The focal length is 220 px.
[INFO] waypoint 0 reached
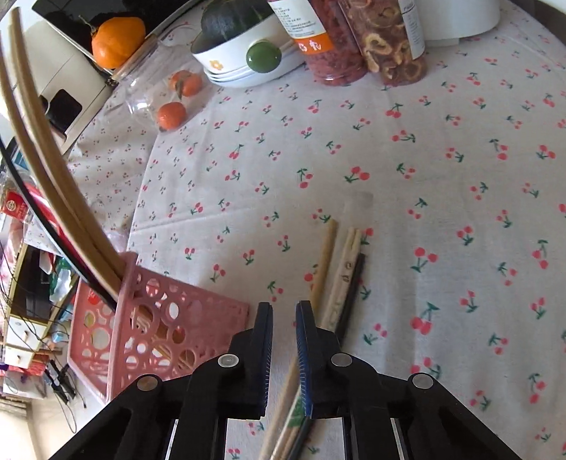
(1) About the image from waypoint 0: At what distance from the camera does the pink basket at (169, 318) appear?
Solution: 12.2cm
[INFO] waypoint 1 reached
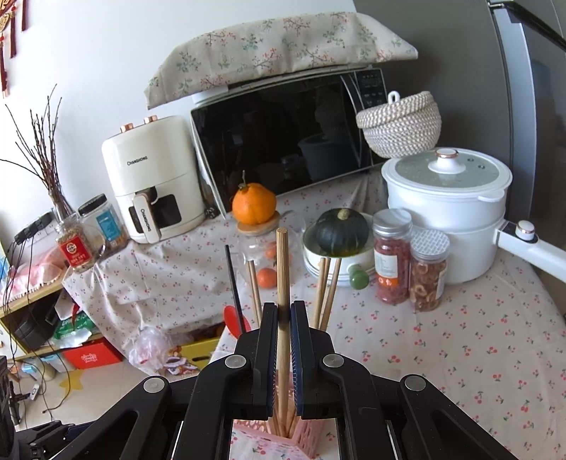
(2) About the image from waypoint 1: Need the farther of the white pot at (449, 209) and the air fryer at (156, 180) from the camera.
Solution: the air fryer
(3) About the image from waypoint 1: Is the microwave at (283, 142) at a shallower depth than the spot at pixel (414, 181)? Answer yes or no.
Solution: no
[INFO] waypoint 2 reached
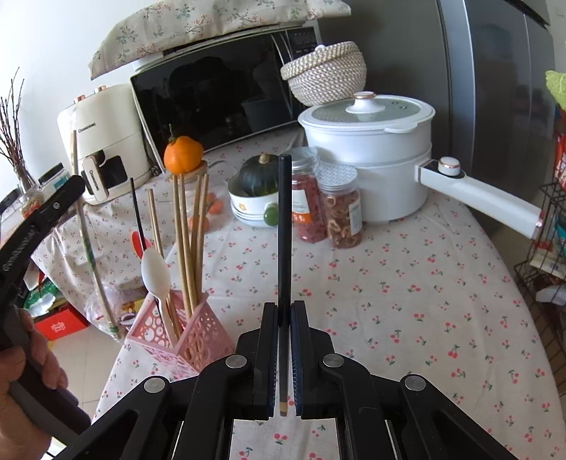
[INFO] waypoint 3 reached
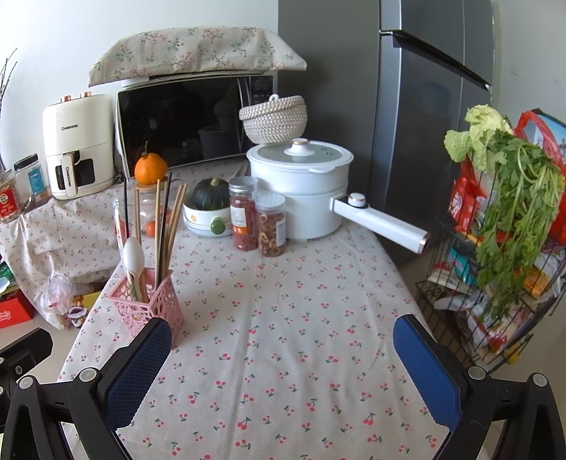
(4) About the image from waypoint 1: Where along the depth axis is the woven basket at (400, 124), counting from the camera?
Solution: 39.0cm
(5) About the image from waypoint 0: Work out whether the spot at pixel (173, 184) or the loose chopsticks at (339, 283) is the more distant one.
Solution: the spot at pixel (173, 184)
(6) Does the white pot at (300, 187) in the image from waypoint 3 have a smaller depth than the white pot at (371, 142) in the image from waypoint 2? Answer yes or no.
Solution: no
